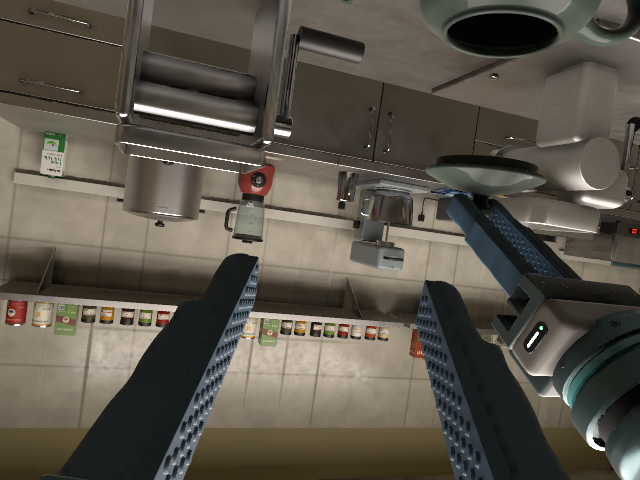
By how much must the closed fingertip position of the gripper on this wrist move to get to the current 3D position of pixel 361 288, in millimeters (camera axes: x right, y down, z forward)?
(234, 263, 2680)

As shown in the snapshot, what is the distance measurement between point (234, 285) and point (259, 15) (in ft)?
1.770

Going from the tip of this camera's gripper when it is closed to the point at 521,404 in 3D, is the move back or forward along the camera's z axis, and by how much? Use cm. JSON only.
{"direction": "back", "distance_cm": 6.3}

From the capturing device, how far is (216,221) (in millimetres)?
2564

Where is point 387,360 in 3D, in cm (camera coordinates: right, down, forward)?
(40.2, 71.7, 293.2)

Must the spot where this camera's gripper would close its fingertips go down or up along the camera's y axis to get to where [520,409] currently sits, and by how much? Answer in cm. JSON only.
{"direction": "down", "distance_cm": 1.8}

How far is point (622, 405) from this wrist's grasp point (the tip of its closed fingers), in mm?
150

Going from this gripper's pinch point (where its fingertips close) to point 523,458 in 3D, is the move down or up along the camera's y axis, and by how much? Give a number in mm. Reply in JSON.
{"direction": "down", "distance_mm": 22}

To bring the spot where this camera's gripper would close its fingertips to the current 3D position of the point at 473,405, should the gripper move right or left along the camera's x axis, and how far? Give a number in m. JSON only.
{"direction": "right", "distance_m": 0.026}

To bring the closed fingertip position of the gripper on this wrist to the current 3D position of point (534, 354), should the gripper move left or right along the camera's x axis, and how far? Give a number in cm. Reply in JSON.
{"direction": "right", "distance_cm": 10.3}

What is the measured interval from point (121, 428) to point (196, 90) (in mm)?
507

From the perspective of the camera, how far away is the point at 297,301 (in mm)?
2732

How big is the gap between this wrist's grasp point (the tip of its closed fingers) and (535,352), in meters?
0.139

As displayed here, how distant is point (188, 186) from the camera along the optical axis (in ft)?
6.989

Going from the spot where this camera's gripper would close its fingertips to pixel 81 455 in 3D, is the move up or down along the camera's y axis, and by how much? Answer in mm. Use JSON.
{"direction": "down", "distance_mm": 17}

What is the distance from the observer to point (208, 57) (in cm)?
183.7

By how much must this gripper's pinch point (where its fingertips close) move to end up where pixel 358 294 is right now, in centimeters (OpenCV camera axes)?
(21.6, 29.8, 267.6)

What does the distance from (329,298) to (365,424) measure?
0.801m

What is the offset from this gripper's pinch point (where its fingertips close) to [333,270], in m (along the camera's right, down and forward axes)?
(0.070, 0.155, 2.618)

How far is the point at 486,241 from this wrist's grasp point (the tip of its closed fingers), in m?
0.184
